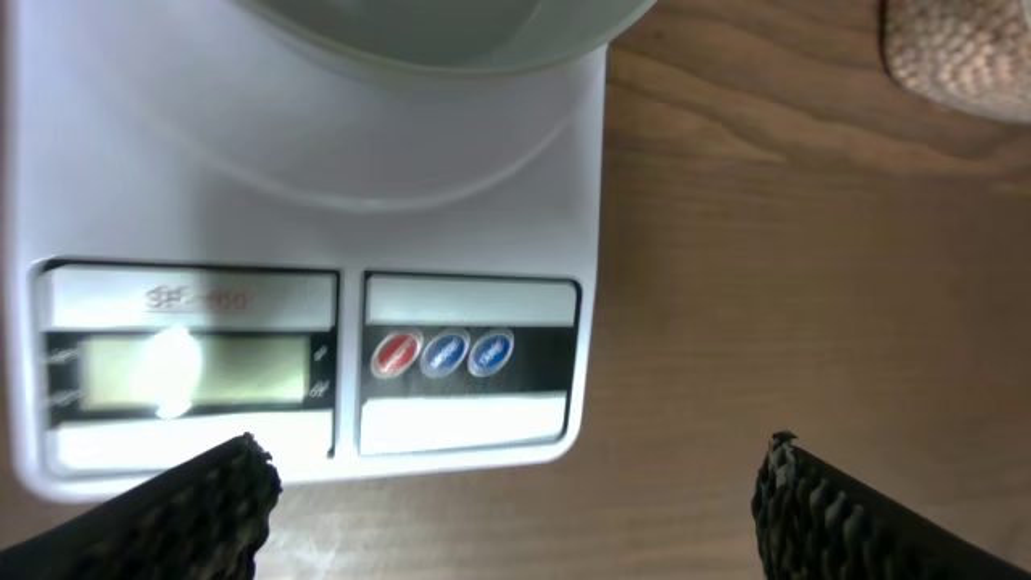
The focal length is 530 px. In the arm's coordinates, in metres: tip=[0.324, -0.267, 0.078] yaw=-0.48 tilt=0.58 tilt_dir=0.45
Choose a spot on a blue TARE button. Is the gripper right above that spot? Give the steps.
Blue TARE button: pixel (492, 348)
Going straight down, the gripper lands at: (433, 401)
Error right in the picture ~ 0.018 m
Error up in the picture ~ 0.016 m
Picture right, in the arm's axes = (cos(yaw), sin(yaw)) = (cos(-0.48), sin(-0.48)) = (0.887, -0.462)
Picture up, in the arm's axes = (-sin(yaw), cos(yaw)) = (0.462, 0.887)
Move = error right * picture right + error up * picture up = 0.018 * (0.887, -0.462) + 0.016 * (0.462, 0.887) = (0.023, 0.006) m
Target = tip + move = (0.324, -0.267) + (0.023, 0.006) = (0.347, -0.261) m
Distance to move = sqrt(0.023**2 + 0.006**2) = 0.024 m
Lined up (within 0.02 m)? 0.024 >= 0.02, so no
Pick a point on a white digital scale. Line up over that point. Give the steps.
White digital scale: pixel (302, 240)
Going straight down, the gripper lands at: (433, 401)
Error right in the picture ~ -0.037 m
Error up in the picture ~ 0.047 m
Picture right, in the arm's axes = (cos(yaw), sin(yaw)) = (cos(-0.48), sin(-0.48)) = (0.887, -0.462)
Picture up, in the arm's axes = (-sin(yaw), cos(yaw)) = (0.462, 0.887)
Move = error right * picture right + error up * picture up = -0.037 * (0.887, -0.462) + 0.047 * (0.462, 0.887) = (-0.011, 0.059) m
Target = tip + move = (0.324, -0.267) + (-0.011, 0.059) = (0.313, -0.208) m
Distance to move = sqrt((-0.011)**2 + 0.059**2) = 0.060 m
Already lined up (within 0.02 m)? 0.060 >= 0.02, so no
